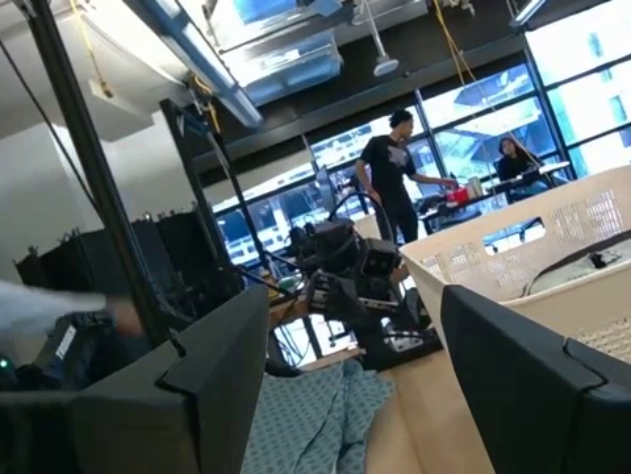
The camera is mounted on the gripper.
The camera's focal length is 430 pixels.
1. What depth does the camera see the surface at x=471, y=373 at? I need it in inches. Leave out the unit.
3.5
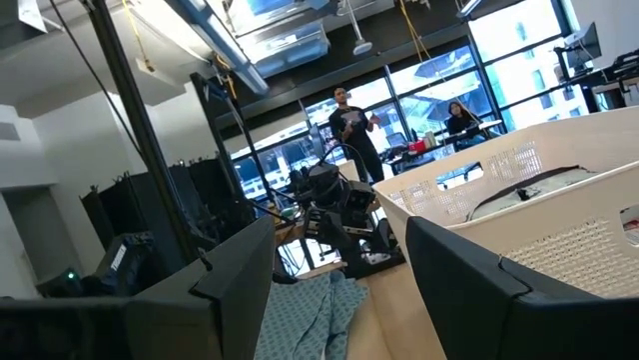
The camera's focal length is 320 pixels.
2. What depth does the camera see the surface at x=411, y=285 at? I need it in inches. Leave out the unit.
24.6
